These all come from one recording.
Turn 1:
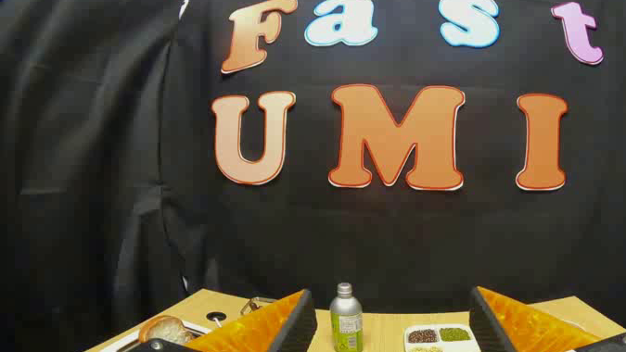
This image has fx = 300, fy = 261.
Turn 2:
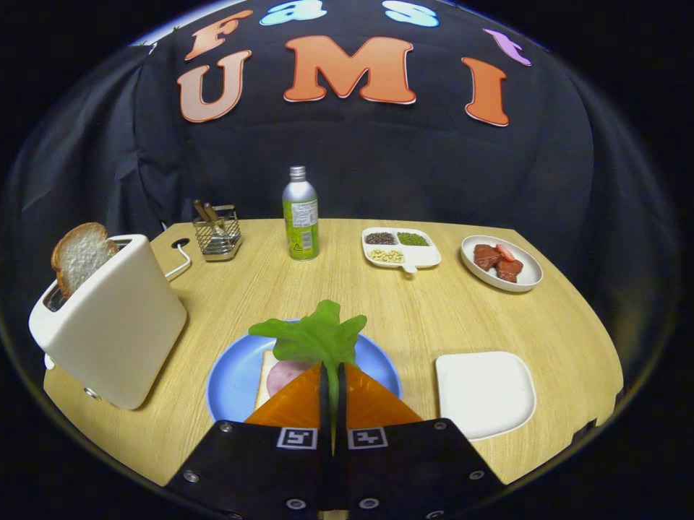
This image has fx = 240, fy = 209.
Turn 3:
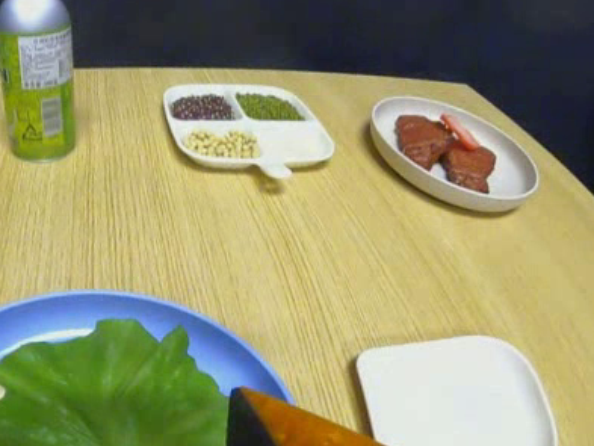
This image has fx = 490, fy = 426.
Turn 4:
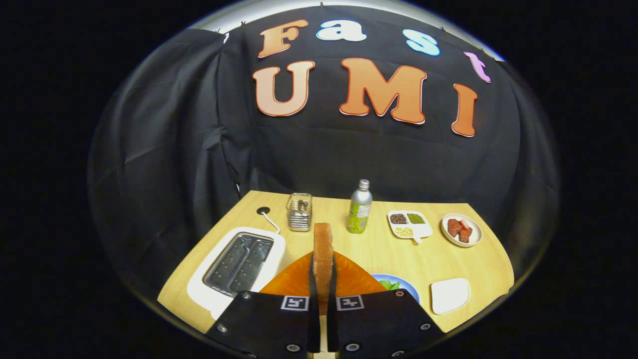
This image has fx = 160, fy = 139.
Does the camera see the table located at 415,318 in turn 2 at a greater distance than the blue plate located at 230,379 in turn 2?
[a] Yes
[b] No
[a] Yes
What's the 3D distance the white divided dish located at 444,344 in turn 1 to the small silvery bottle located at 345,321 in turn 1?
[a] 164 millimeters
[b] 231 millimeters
[b] 231 millimeters
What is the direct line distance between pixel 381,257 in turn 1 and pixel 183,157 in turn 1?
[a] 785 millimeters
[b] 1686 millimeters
[a] 785 millimeters
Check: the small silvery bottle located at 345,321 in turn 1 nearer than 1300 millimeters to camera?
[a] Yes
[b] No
[a] Yes
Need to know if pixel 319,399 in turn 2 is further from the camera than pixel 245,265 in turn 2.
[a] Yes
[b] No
[b] No
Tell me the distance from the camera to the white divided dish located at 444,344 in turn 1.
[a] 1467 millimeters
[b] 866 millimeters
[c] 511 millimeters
[c] 511 millimeters
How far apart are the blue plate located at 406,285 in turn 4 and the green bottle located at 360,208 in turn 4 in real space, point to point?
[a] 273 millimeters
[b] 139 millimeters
[a] 273 millimeters
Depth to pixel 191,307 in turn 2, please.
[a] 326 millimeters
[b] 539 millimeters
[a] 326 millimeters
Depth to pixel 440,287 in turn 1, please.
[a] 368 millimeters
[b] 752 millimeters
[b] 752 millimeters
